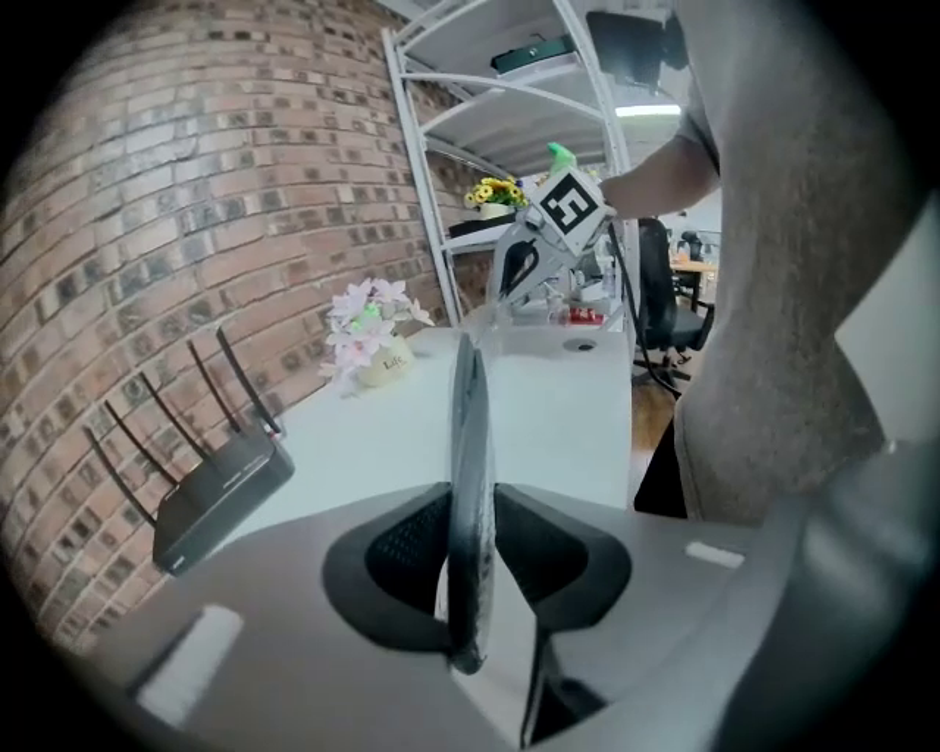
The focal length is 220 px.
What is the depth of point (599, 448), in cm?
20.3
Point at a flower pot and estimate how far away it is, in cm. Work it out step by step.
Position in the image: (392, 362)
Edges: (368, 385), (408, 345)
Apparent size = √((408 − 368)² + (385 − 345)²) = 57 px
Actual size ≈ 11.4 cm
Depth = focal length × actual size / apparent size = 220 × 11.4 / 57 = 44.0 cm
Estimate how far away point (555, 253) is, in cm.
25.5
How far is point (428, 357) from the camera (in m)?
0.51
